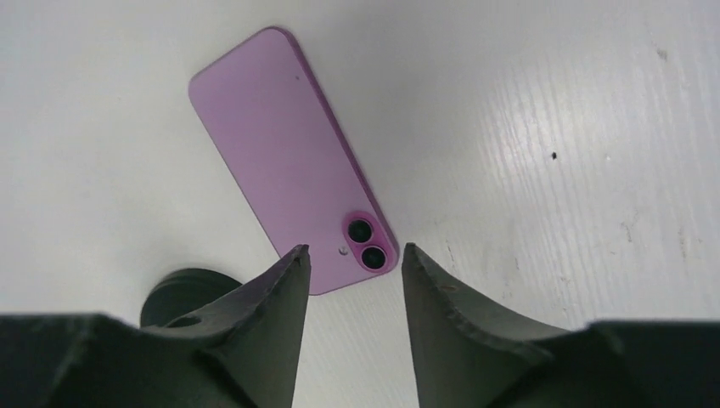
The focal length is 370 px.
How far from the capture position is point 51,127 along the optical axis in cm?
24.7

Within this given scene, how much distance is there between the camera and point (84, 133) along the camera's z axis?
0.792ft

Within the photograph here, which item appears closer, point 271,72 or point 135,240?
point 271,72

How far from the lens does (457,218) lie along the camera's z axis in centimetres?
19.9

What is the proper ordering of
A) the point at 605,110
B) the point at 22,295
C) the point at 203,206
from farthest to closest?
1. the point at 22,295
2. the point at 203,206
3. the point at 605,110

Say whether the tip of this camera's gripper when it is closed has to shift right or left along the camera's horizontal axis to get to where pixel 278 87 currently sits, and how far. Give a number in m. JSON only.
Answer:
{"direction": "left", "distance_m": 0.042}

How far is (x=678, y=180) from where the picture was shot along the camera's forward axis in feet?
0.551

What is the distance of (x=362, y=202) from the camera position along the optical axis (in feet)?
0.673

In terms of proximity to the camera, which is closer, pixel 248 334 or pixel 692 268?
pixel 248 334

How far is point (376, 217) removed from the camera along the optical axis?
0.672 feet

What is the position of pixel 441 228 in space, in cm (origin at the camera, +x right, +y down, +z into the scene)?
(4.5, 1.2, 20.3)

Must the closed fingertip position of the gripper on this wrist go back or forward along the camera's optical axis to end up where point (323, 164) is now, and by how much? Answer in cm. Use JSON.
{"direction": "forward", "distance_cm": 5.4}

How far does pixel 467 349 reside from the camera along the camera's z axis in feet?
0.218

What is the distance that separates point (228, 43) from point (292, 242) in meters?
0.119

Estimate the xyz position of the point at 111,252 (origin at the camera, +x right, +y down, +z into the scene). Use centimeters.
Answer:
(-18.6, 3.4, 27.2)

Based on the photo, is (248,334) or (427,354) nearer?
(248,334)

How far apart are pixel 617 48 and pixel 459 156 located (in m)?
0.080

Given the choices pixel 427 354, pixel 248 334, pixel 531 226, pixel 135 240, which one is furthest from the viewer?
pixel 135 240

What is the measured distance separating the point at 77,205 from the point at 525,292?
0.309m

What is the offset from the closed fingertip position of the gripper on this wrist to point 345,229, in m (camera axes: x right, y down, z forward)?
(-0.007, -0.005, 0.063)

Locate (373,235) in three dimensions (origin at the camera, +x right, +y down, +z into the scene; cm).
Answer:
(0.7, 1.6, 20.9)

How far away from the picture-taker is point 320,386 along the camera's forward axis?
0.267 m

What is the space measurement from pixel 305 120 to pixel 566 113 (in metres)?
0.128

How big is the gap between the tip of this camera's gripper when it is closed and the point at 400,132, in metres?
0.074

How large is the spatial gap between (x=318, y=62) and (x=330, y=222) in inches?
3.46

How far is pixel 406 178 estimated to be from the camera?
0.651 feet

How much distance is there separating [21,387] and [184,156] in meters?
0.218
